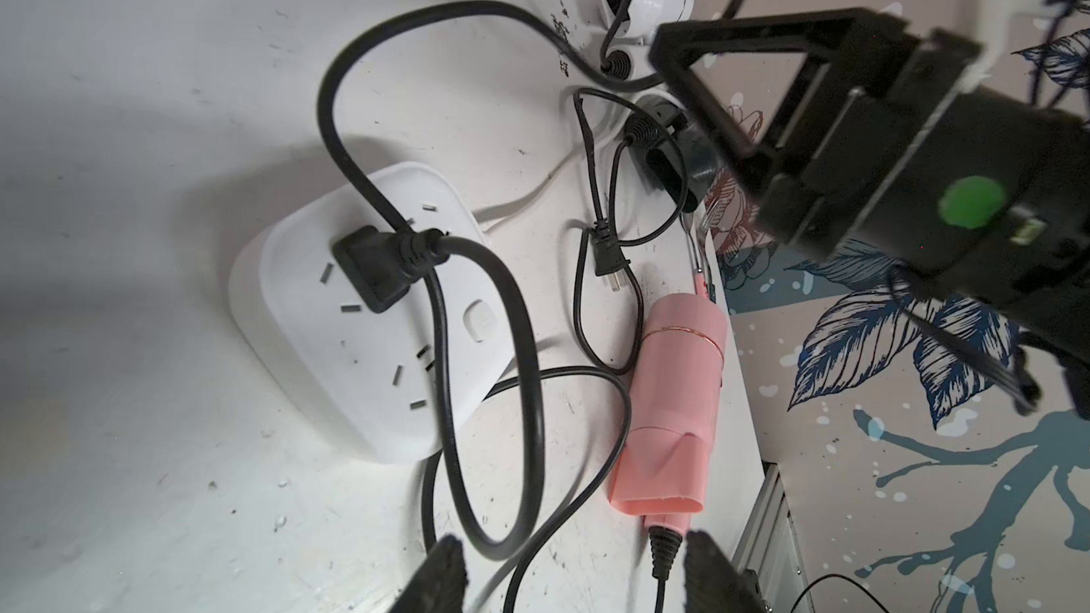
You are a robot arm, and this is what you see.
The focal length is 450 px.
Side to side, the width of the black plug at 388,261 is about 3 cm.
Between the black plug at 388,261 and the pink plastic blow dryer at 661,472, the more distant from the lens is the pink plastic blow dryer.
The direct distance between the black plug at 388,261 and the white power strip at 348,360 works out to 3 cm.
